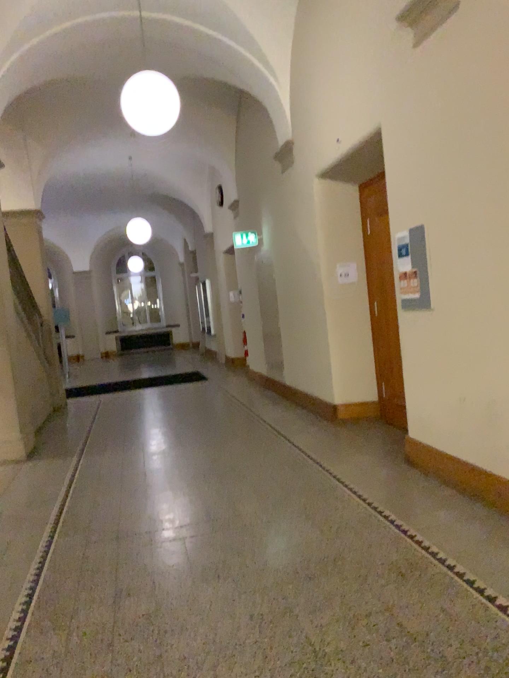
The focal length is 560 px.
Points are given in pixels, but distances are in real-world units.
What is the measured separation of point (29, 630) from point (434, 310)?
309cm

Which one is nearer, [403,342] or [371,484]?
[371,484]

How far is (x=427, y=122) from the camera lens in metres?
3.74

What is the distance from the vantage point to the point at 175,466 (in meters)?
4.86

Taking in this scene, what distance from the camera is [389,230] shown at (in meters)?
4.38

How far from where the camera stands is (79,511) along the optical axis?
13.3 feet

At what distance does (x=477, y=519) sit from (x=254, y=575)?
142 cm

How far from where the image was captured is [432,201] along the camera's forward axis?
379 cm

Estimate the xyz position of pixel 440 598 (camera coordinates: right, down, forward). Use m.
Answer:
(0.84, 1.20, 2.52)

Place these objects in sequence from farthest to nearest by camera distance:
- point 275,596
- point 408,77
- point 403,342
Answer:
point 403,342
point 408,77
point 275,596

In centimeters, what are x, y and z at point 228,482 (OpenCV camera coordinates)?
(-20, 117, 438)

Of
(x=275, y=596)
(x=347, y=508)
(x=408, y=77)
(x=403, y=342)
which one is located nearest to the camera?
(x=275, y=596)

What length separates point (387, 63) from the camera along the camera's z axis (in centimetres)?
412

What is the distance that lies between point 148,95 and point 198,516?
3.42 metres

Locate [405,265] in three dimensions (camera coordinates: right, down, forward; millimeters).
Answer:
(1131, -496, 4176)

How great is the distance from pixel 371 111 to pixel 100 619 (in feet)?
12.8

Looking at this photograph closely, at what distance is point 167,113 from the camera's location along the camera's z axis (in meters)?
4.87

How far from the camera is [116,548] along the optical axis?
3.40m

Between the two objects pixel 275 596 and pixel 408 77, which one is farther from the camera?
pixel 408 77

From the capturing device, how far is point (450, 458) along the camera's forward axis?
3.92 meters

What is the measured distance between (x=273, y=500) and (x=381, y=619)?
5.17 ft

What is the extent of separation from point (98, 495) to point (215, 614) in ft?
6.68
